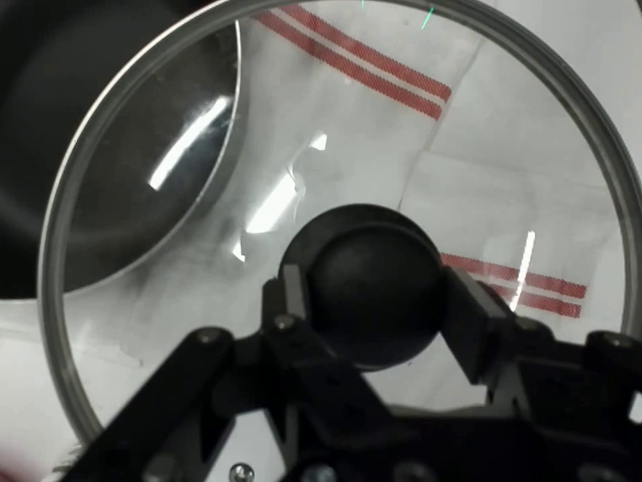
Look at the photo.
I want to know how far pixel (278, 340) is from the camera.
5 inches.
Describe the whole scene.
A black robotic gripper is at the black knob of a round, clear lid with a metal rim. Beneath the lid is a white cloth with red stripes on a white surface. Part of a dark, round pan shows at the upper left.
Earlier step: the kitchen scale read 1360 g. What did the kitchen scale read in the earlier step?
1360 g
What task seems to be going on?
Moving a pot lid by its knob
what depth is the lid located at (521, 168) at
14 inches.
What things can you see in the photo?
A clear lid with a black knob, a black gripper, a dark pan, and a white cloth with red stripes on a white surface.
